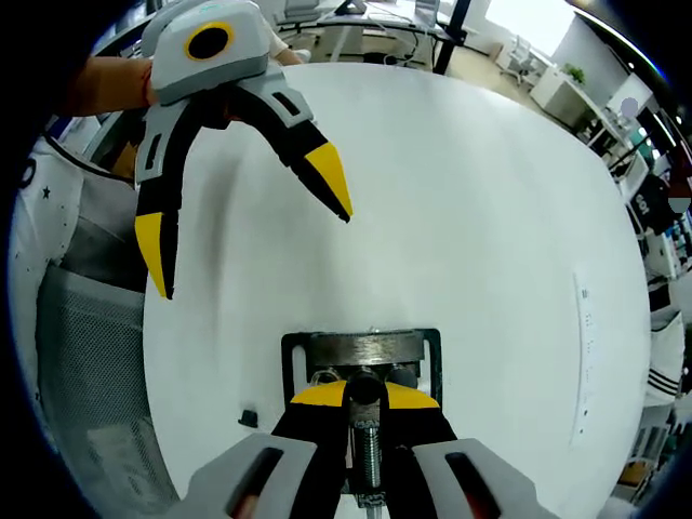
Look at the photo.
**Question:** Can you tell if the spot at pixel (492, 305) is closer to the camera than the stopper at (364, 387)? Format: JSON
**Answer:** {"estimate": false}

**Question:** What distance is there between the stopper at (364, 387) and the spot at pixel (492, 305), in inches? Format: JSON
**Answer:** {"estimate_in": 6.6}

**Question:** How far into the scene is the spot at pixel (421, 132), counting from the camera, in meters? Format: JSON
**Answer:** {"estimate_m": 0.266}

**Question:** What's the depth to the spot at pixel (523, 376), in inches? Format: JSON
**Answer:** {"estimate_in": 7.3}

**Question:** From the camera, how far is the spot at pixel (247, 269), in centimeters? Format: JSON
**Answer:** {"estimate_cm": 19.9}

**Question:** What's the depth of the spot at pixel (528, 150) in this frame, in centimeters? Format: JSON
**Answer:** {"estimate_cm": 29.2}

